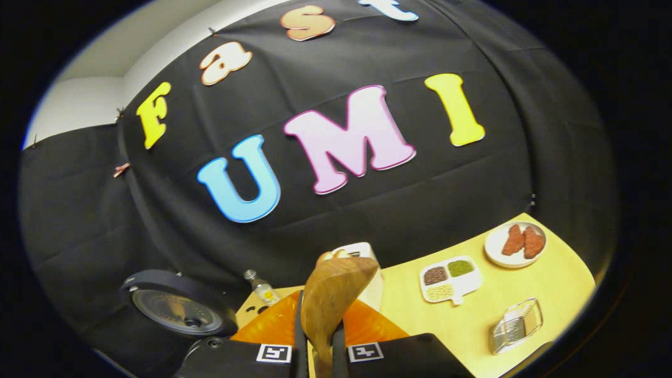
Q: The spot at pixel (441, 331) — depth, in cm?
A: 28.2 cm
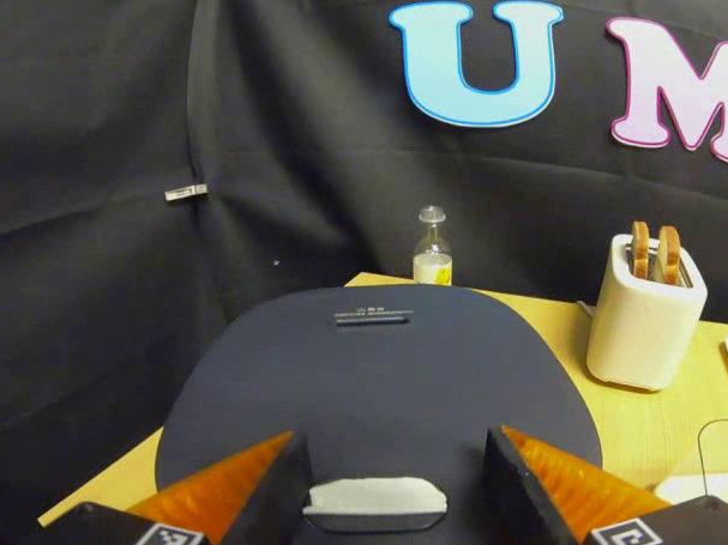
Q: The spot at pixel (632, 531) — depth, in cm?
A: 5.3 cm
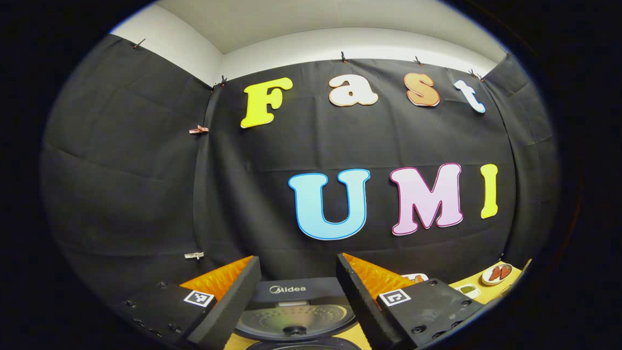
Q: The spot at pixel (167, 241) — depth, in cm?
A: 49.5 cm
